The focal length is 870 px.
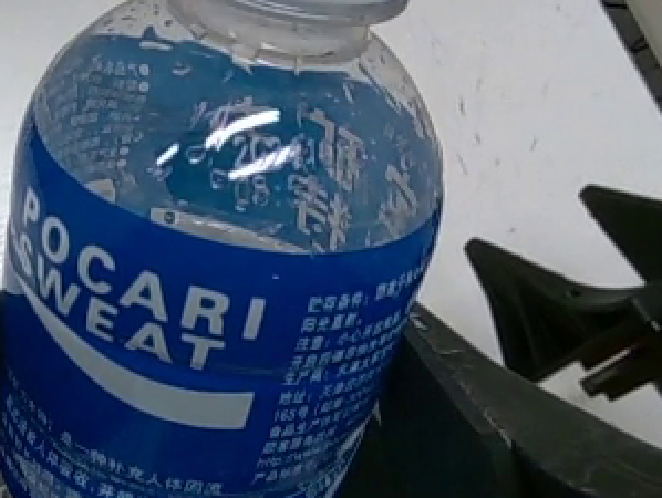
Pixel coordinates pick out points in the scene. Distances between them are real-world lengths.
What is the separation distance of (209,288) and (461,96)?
1.785 ft

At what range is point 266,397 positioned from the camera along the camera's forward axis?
0.109 metres

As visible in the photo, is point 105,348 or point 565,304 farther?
point 565,304

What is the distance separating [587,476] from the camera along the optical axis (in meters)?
0.076

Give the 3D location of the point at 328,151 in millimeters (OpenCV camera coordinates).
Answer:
(0, -12, 105)

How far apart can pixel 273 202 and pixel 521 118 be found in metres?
0.562

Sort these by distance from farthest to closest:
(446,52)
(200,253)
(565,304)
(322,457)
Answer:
(446,52) > (565,304) > (322,457) > (200,253)

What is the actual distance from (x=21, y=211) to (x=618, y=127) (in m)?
0.623

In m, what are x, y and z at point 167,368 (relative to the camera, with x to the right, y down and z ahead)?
(-0.020, 0.014, 0.105)

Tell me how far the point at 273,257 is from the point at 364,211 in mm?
14

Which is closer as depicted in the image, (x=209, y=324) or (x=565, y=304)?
(x=209, y=324)

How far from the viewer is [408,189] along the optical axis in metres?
0.112

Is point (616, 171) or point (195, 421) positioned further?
point (616, 171)

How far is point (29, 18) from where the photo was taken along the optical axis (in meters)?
0.506

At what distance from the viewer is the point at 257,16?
0.337 feet

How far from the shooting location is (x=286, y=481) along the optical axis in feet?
0.401

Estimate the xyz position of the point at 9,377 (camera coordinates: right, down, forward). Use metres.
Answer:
(-0.047, 0.019, 0.122)

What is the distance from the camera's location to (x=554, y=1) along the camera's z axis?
0.681m

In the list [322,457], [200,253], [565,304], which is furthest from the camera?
[565,304]

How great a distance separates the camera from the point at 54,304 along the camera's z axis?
4.16 inches

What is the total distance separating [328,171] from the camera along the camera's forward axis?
10.4cm

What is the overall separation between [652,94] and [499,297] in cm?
38.3

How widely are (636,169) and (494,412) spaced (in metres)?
0.612
